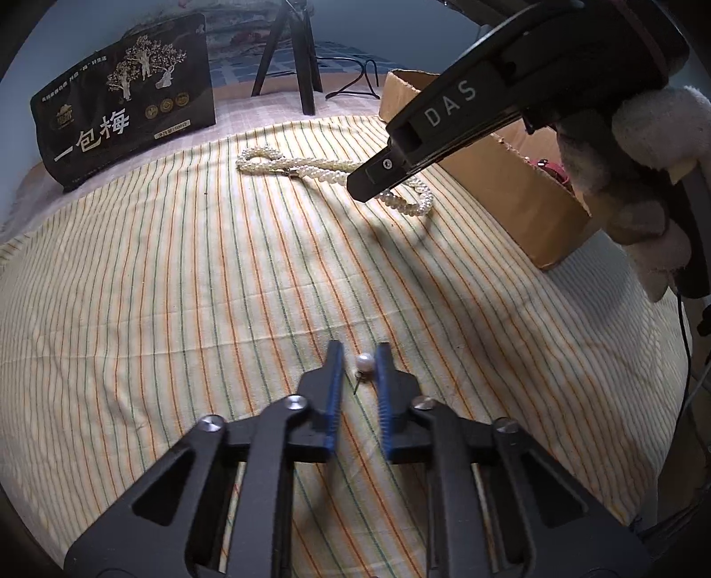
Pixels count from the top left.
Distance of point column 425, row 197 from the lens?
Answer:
By my estimate, point column 425, row 197 is 20 cm from the camera.
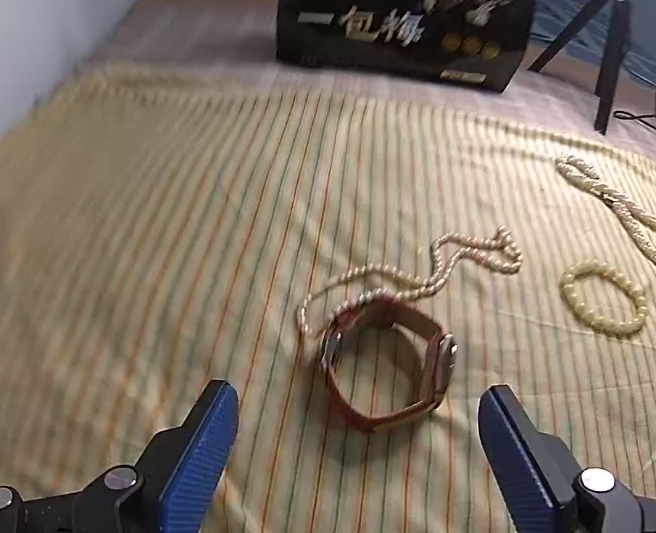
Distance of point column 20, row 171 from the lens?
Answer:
By my estimate, point column 20, row 171 is 24 cm from the camera.
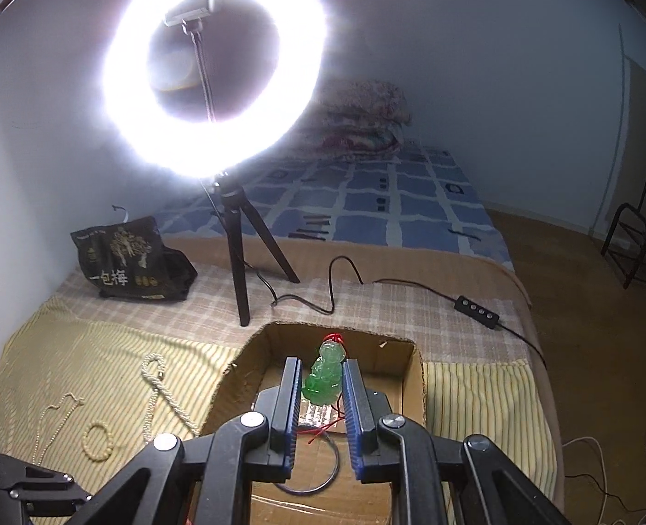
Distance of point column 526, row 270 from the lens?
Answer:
By my estimate, point column 526, row 270 is 99 cm from the camera.
